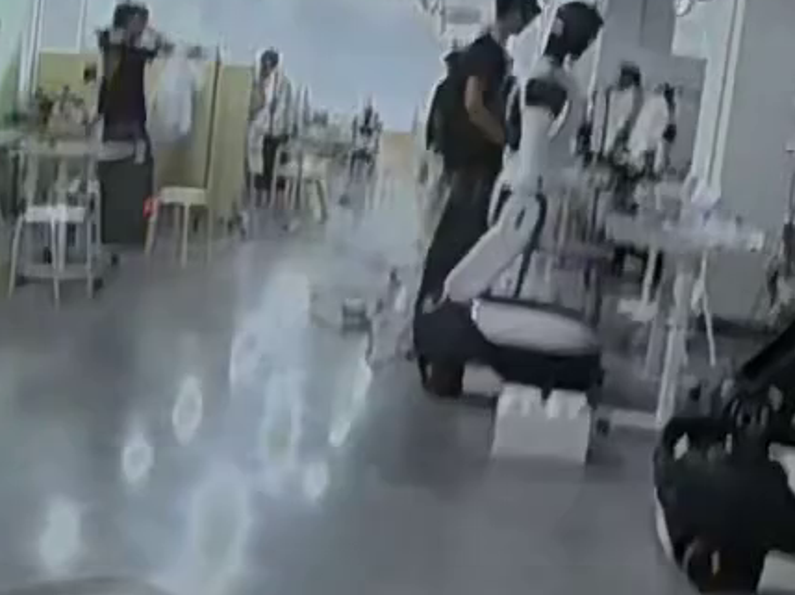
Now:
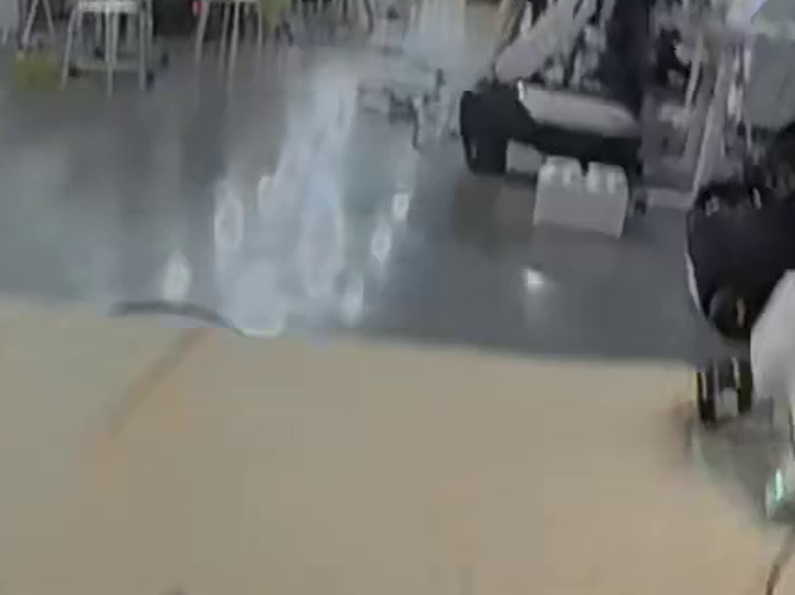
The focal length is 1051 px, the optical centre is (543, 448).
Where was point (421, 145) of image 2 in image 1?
[376, 362]
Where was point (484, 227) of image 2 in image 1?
[442, 459]
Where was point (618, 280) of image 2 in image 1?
[583, 522]
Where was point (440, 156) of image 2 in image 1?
[395, 376]
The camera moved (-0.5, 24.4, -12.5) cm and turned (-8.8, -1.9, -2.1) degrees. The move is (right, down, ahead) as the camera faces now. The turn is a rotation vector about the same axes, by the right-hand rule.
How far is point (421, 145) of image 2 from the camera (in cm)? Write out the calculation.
Same point in image 1: (376, 362)
Lens distortion: too large to triangulate
Estimated depth ≈ 438.2 cm
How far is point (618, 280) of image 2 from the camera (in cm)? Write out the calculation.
Same point in image 1: (583, 522)
Lens distortion: small
With the camera's turn undone = (583, 522) rotated by (8.8, 1.9, 2.1) degrees = (618, 362)
Parallax in y = 362 - 280 = 82 px
Pixels from centre = 362 - 448 = -86 px
Depth = (focal length * move down - pixels from centre * move ahead) / parallax = (1051 * 24.4 - (-86) * (-12.5)) / 82 = (25644.4 - 1075) / 82 = 24569.4 / 82 = 299.6 cm
